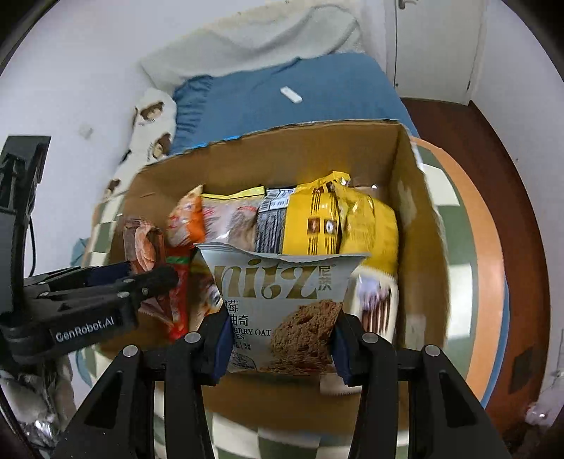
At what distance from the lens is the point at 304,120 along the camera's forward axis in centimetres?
79.7

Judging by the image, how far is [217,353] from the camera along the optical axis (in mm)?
71

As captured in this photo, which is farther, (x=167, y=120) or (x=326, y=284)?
(x=167, y=120)

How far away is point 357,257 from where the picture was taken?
89 mm

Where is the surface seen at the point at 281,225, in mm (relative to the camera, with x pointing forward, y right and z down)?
(227, 4, -14)

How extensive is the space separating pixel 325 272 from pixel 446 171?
27.4 cm

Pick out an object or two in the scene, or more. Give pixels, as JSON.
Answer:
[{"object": "white door", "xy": [437, 46]}]

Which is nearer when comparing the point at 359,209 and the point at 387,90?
the point at 359,209

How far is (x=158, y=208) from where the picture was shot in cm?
28.7

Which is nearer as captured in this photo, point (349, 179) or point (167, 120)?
point (349, 179)

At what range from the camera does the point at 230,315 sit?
0.093 metres

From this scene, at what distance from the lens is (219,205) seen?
25.7cm

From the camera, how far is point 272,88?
93.1 centimetres

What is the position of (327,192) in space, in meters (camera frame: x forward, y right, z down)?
(0.224, 0.052, -0.048)

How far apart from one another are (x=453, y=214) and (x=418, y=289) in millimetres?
118

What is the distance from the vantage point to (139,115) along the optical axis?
93.5 centimetres

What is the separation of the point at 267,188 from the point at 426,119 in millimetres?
1639

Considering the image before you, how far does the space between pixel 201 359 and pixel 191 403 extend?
0.077 feet
